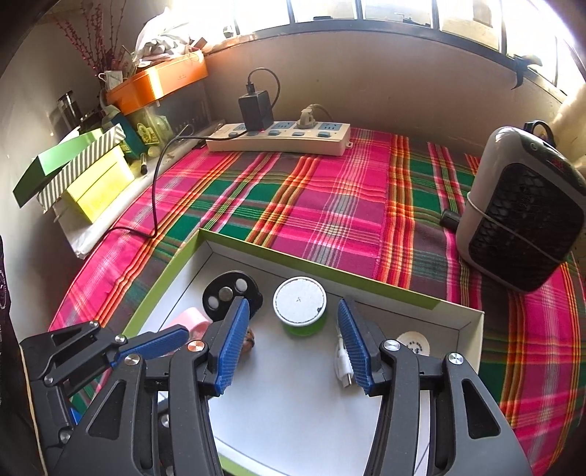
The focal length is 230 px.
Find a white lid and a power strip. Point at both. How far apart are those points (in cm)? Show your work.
White lid: at (300, 300), depth ~ 13.9 cm
Power strip: at (326, 137), depth ~ 29.4 cm
Gap in the image plane ~ 19.4 cm
Depth gap = 29.4 - 13.9 = 15.5 cm
Distance = sqrt(gap in the image plane**2 + depth gap**2) = sqrt(19.4**2 + 15.5**2) = 24.8 cm
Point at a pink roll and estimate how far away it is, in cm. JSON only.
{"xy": [196, 323], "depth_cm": 15.0}
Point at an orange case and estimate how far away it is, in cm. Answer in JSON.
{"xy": [159, 80], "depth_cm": 30.1}
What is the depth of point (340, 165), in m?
0.287
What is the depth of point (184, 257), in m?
0.183
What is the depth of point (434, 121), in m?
0.308
